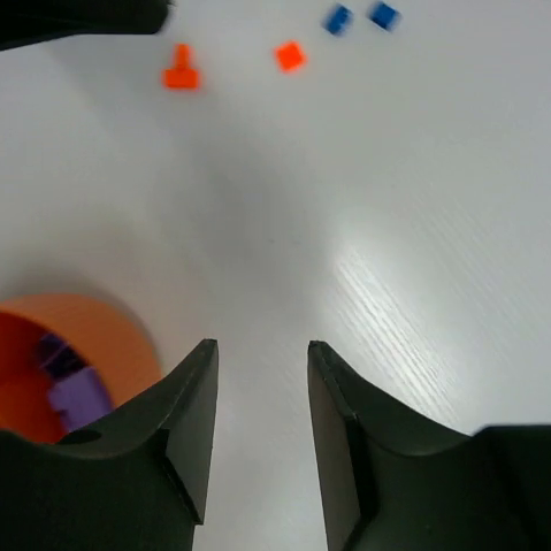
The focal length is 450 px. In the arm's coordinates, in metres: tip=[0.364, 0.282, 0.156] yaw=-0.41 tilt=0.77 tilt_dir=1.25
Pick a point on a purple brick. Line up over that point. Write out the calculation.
Purple brick: at (79, 399)
Spot straight below the gripper: (286, 291)
Error right in the picture ~ -0.094 m
Error up in the picture ~ -0.041 m
Picture right, in the arm's axes = (cos(yaw), sin(yaw)) = (cos(-0.41), sin(-0.41)) = (0.917, -0.399)
Picture up, in the arm's axes = (-sin(yaw), cos(yaw)) = (0.399, 0.917)
Move = error right * picture right + error up * picture up = -0.094 * (0.917, -0.399) + (-0.041) * (0.399, 0.917) = (-0.103, 0.000) m
Goal = tip + move = (0.364, 0.282) + (-0.103, 0.000) = (0.261, 0.282) m
Length of the move = sqrt((-0.103)**2 + 0.000**2) = 0.103 m
Lined up before moving (within 0.02 m)? 0.103 >= 0.02, so no
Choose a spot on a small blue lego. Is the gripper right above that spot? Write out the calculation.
Small blue lego: at (337, 22)
Spot straight below the gripper: (286, 291)
Error right in the picture ~ 0.034 m
Error up in the picture ~ 0.177 m
Picture right, in the arm's axes = (cos(yaw), sin(yaw)) = (cos(-0.41), sin(-0.41)) = (0.917, -0.399)
Picture up, in the arm's axes = (-sin(yaw), cos(yaw)) = (0.399, 0.917)
Move = error right * picture right + error up * picture up = 0.034 * (0.917, -0.399) + 0.177 * (0.399, 0.917) = (0.102, 0.149) m
Goal = tip + move = (0.364, 0.282) + (0.102, 0.149) = (0.466, 0.431) m
Length of the move = sqrt(0.102**2 + 0.149**2) = 0.181 m
Lined up (within 0.02 m)? 0.181 >= 0.02, so no
